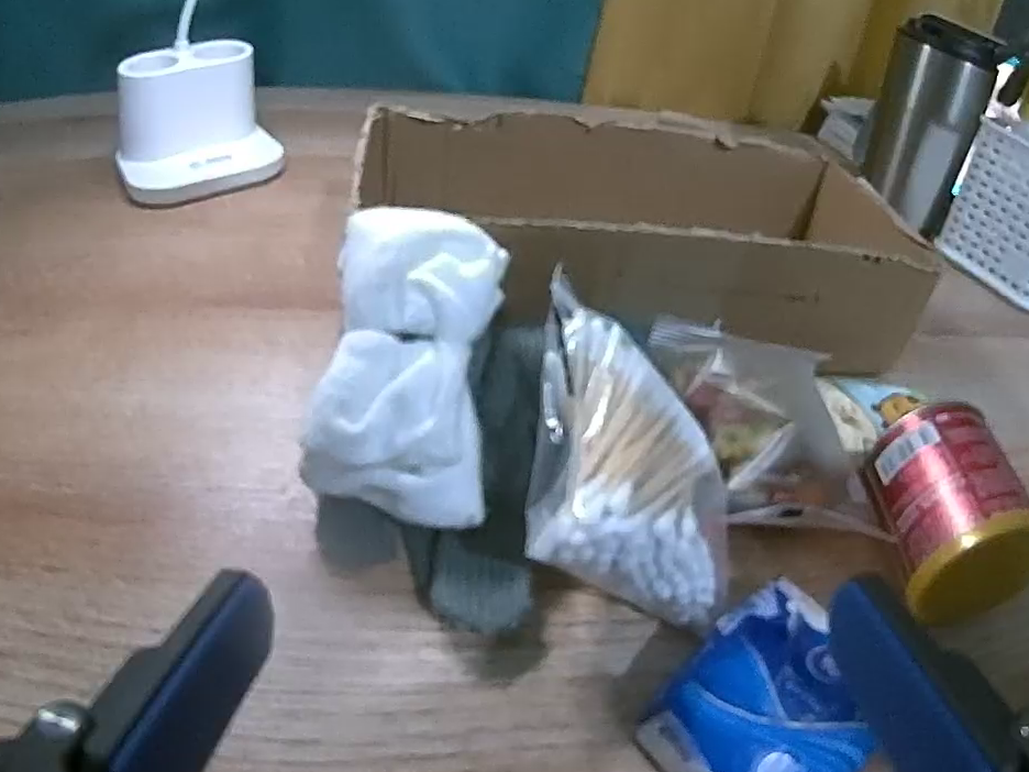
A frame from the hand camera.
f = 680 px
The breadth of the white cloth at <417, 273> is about 1.9 inches.
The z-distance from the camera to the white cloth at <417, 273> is 7.3 inches.
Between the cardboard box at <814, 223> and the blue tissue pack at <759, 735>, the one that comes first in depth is the blue tissue pack.
